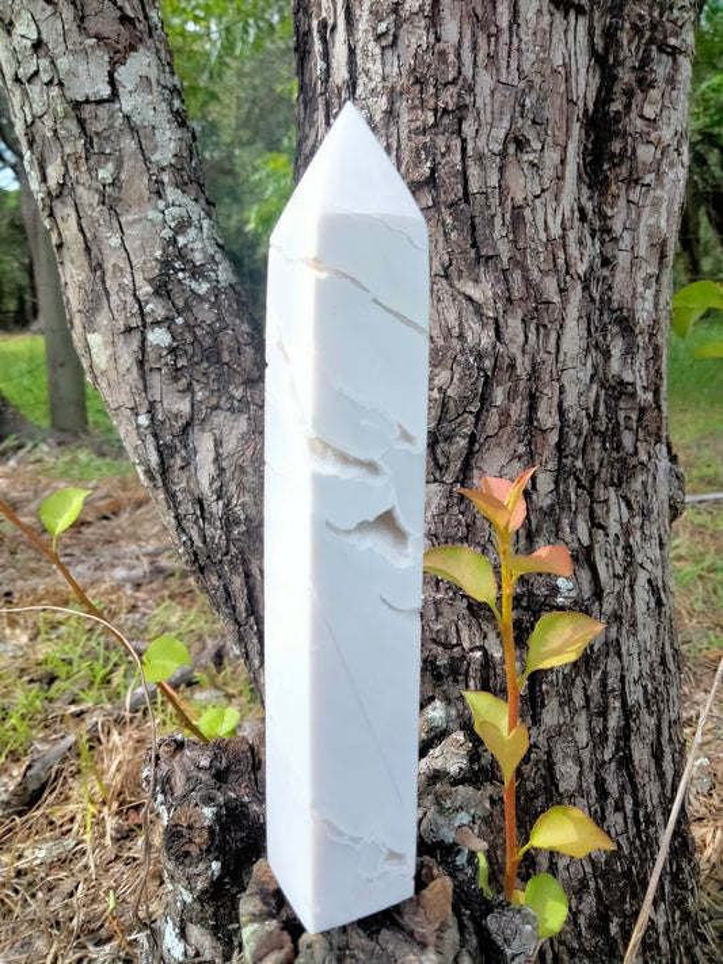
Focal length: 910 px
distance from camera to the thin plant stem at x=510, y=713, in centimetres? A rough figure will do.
Somewhere near 30 cm.

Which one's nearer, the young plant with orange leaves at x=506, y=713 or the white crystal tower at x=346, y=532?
Going with the white crystal tower.

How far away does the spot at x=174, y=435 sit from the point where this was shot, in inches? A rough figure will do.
I'd say 16 in.

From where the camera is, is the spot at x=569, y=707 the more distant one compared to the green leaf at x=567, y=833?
yes

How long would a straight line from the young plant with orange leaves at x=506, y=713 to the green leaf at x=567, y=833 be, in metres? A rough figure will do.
It's about 0.04 m.

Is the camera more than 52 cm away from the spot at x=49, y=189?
no

